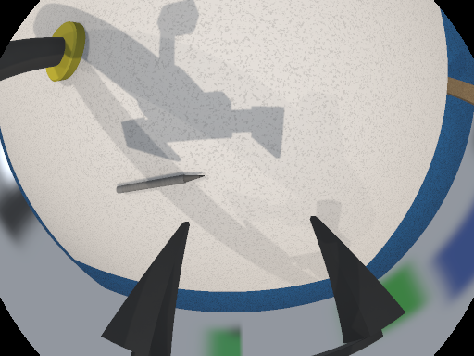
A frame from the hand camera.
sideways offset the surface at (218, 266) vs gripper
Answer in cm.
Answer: Left by 5.4 centimetres
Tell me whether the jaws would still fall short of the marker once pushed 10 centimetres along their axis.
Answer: Nope
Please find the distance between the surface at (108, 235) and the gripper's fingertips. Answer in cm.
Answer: 36.2 centimetres
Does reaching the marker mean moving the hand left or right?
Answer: Left
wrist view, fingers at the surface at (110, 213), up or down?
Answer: Down
